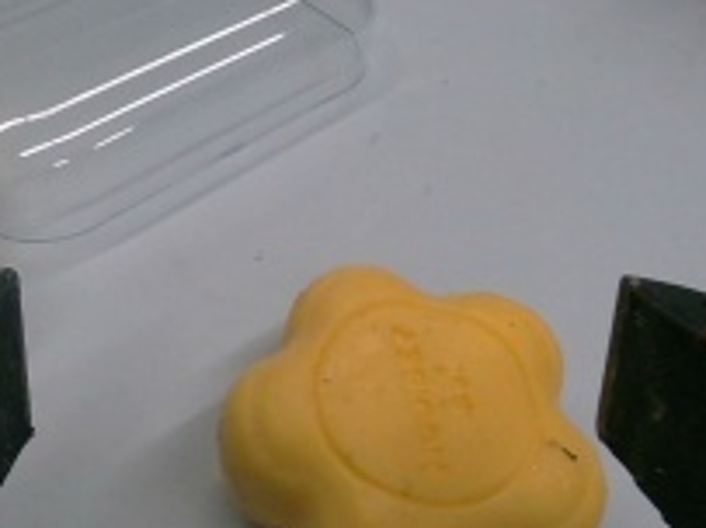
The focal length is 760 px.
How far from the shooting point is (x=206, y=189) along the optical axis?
0.270 m

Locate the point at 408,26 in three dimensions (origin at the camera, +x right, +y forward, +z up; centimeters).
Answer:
(2.3, 34.1, 10.5)

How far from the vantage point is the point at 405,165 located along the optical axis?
0.961 ft

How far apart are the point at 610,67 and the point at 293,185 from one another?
0.517ft

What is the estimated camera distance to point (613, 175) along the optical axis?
1.009ft

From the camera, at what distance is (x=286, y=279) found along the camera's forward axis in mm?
254

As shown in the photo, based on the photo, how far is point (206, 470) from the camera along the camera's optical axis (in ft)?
0.689

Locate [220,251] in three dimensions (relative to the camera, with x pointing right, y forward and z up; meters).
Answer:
(-0.046, 0.255, 0.004)

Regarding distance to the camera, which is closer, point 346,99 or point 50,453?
point 50,453

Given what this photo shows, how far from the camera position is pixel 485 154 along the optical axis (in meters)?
0.303

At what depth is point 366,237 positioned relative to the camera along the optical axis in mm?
269

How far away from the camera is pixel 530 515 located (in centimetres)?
16.9

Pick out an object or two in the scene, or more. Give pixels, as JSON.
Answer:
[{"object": "yellow flower-shaped soap bar", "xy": [419, 446]}]

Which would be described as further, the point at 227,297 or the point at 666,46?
the point at 666,46

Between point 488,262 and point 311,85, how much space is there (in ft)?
0.340

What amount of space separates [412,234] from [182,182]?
0.085 meters

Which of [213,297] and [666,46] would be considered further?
[666,46]

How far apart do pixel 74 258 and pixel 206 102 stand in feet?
0.296
